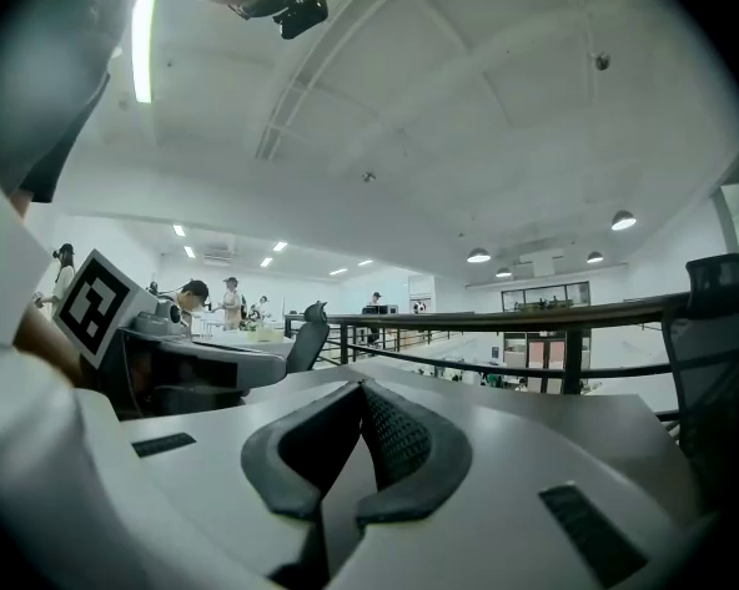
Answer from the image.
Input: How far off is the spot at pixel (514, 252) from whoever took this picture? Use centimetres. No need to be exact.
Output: Maybe 461cm.
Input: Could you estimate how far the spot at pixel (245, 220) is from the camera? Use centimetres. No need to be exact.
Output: Around 223cm.
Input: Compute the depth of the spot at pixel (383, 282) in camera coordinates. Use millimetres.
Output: Looks like 5671mm.
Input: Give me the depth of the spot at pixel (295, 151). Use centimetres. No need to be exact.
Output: Approximately 237cm.
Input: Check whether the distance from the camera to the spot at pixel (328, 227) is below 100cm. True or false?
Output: false
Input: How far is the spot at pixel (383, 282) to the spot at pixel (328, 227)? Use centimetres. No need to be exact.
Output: Somewhere around 295cm.
